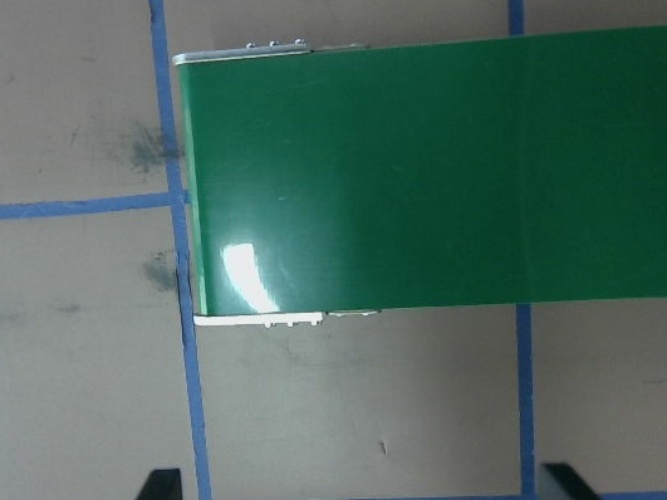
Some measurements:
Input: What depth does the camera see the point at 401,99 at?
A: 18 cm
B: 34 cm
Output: B
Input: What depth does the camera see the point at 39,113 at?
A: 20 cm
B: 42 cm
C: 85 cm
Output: B
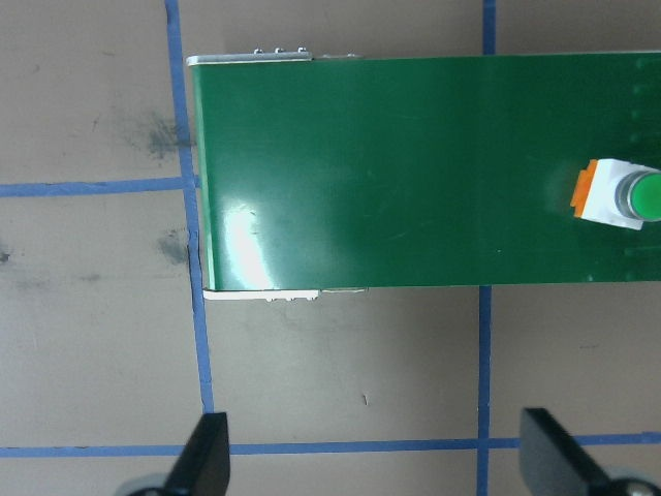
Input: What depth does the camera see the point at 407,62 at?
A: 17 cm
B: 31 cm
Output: B
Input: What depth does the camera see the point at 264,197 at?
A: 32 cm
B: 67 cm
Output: A
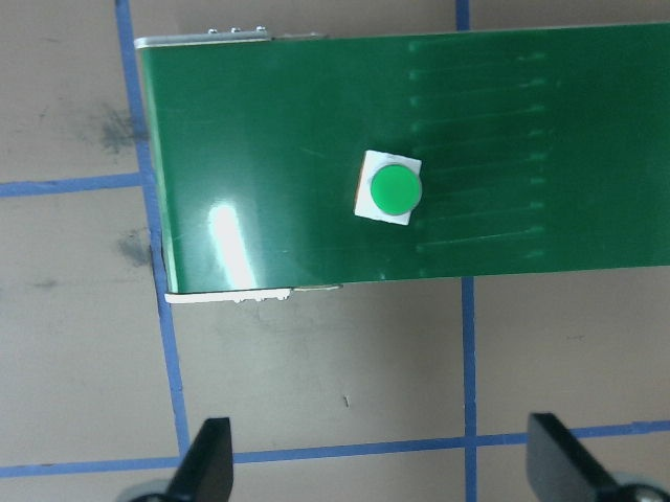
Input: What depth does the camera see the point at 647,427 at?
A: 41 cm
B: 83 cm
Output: A
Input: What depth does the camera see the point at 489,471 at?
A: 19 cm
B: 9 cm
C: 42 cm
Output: C
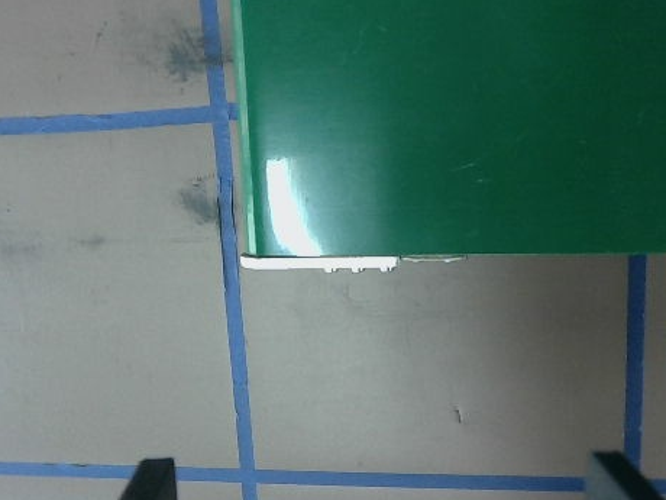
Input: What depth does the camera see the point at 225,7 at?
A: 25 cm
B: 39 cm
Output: B
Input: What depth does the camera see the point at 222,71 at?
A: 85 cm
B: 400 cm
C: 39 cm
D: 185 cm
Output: C
